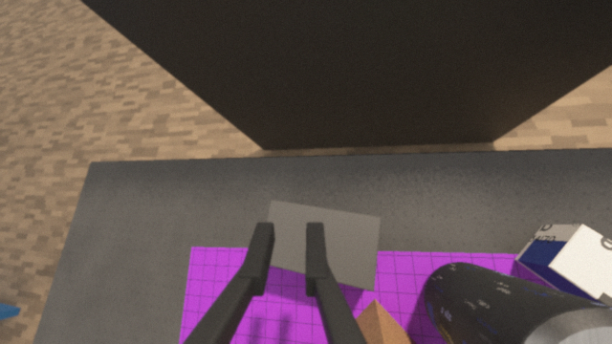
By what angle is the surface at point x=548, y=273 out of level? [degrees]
90 deg
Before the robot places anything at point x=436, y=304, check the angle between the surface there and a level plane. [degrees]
90 deg
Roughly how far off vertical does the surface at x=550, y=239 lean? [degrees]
0 deg
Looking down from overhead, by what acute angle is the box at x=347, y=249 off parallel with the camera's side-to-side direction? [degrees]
10 deg
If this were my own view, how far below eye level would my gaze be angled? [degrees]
70 deg
